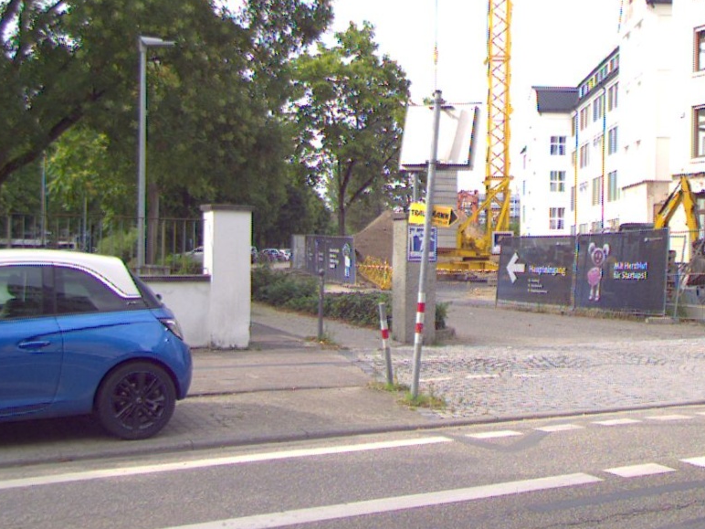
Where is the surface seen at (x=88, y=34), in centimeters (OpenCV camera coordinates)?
(-548, -462, 1919)

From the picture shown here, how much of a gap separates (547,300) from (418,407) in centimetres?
1471

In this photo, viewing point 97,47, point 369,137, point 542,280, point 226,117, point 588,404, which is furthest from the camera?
point 369,137

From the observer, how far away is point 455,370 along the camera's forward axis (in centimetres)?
1096

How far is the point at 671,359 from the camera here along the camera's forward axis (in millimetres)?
12770

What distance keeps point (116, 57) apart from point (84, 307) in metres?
10.8

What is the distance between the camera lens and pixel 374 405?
8861 mm

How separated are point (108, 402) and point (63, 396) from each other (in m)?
0.36

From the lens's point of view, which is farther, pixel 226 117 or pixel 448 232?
pixel 448 232

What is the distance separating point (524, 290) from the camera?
24.1 metres

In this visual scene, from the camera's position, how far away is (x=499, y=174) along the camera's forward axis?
41910 millimetres

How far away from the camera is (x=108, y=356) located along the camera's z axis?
7.41 meters

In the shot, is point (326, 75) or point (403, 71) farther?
point (403, 71)

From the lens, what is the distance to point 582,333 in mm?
15182

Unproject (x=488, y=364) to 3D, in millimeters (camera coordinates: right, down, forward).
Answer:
(1745, 1223, 11419)

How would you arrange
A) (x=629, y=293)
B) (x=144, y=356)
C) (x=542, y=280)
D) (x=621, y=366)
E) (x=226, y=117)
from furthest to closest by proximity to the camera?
(x=542, y=280) > (x=629, y=293) > (x=226, y=117) > (x=621, y=366) > (x=144, y=356)

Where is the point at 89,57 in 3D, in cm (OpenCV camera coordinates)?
(-477, -366, 1686)

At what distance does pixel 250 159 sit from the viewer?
22989 millimetres

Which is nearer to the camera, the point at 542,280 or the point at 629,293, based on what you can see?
the point at 629,293

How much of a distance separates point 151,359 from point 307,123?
39331mm

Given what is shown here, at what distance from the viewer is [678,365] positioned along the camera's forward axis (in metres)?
12.4

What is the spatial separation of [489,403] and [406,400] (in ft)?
2.73

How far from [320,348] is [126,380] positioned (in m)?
5.08
